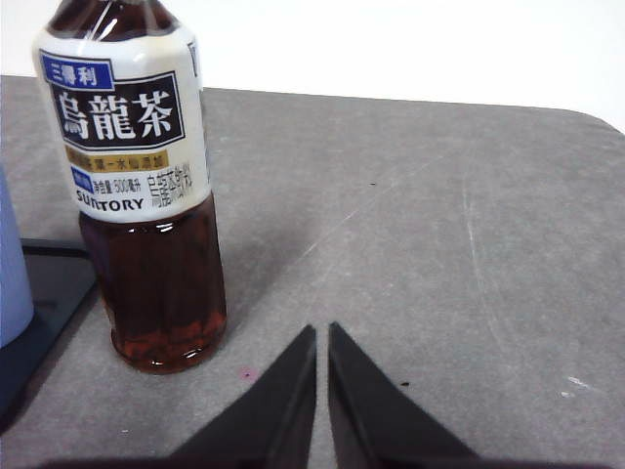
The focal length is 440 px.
Distance of pixel (68, 79) from the lens in inches? Use a full sentence.
Answer: As far as I can tell, pixel (68, 79) is 6.2 in from the camera.
Estimate the depth separation of pixel (550, 27) relative to pixel (420, 435). I need it in inches. Use a full sentence.
Answer: Along the optical axis, pixel (550, 27) is offset behind pixel (420, 435) by 21.7 in.
Camera-wise, pixel (56, 160) or pixel (62, 20), which is closer? Use a full sentence.
Answer: Between pixel (62, 20) and pixel (56, 160), the nearer to the camera turns out to be pixel (62, 20).
